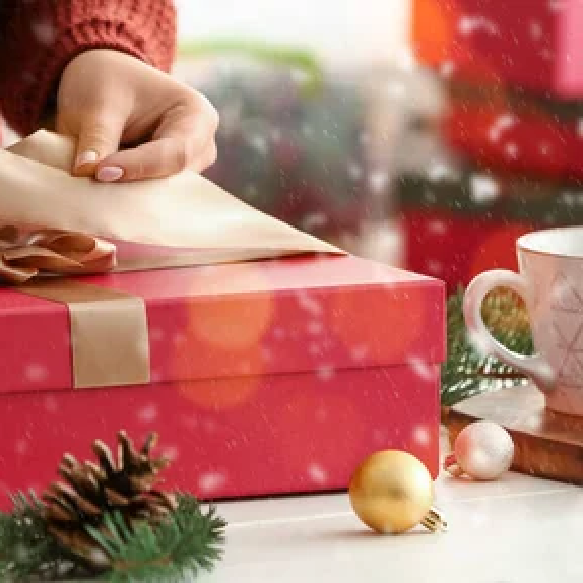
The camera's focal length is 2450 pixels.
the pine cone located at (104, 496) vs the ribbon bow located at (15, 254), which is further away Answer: ribbon bow
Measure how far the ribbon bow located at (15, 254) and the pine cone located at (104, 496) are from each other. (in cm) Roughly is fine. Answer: 21
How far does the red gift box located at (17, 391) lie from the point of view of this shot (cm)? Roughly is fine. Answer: 118
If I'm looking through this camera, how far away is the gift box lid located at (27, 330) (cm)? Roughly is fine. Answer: 118
